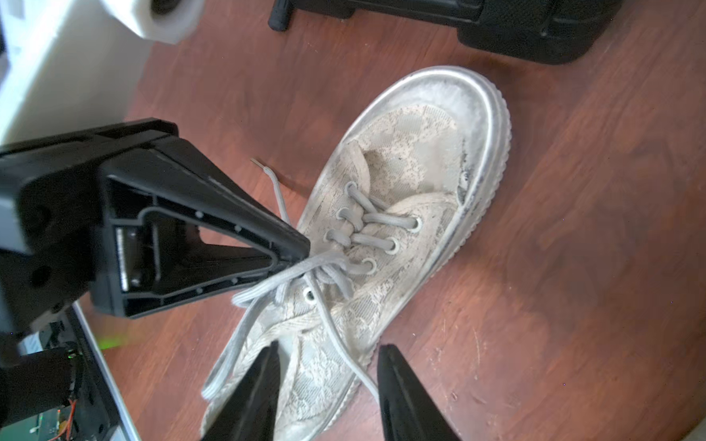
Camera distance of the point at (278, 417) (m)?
Depth: 0.137 m.
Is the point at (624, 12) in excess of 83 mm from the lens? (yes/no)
Yes.
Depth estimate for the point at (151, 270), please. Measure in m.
Approximately 0.112 m.
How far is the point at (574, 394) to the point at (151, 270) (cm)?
Looks like 21.8 cm.
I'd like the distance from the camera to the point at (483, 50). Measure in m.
0.175 m, roughly.
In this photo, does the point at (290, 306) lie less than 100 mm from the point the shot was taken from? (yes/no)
No.
